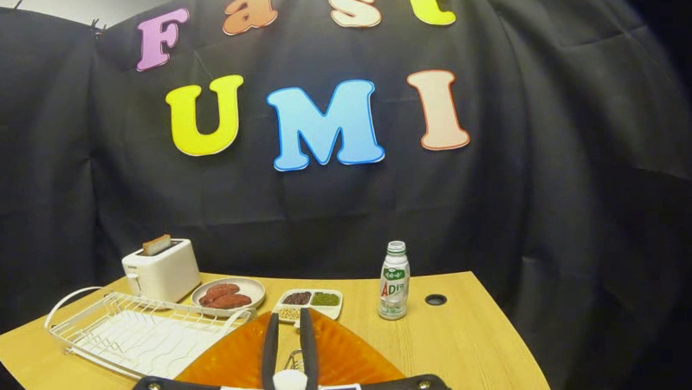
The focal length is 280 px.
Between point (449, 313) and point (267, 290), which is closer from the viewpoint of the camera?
point (449, 313)

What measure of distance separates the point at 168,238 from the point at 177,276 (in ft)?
0.43

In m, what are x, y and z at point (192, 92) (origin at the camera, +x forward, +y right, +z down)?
(0.810, -0.507, -0.414)

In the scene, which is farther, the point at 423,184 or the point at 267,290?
the point at 423,184

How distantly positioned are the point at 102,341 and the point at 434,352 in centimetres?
67.7

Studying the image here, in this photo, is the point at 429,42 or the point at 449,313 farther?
the point at 429,42

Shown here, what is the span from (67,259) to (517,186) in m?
1.61

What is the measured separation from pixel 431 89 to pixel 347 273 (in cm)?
72.3

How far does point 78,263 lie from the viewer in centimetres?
68.4

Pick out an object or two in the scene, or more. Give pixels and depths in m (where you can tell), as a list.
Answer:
- wooden table [476,346]: 0.416 m
- white wire dish rack [138,334]
- spoon [290,383]
- orange ribbed plate [355,360]
- drink bottle [394,280]: 0.533 m
- white toaster [160,269]: 0.563 m

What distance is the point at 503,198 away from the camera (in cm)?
82.7

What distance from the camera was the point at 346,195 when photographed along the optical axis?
0.86 meters

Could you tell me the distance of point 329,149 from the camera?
845 mm

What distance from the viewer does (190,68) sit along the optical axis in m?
0.80

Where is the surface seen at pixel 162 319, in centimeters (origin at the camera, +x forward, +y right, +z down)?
(49.6, -41.1, 33.6)

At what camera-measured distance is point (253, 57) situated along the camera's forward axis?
801mm

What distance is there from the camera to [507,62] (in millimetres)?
749

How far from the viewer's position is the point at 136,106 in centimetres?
80.4
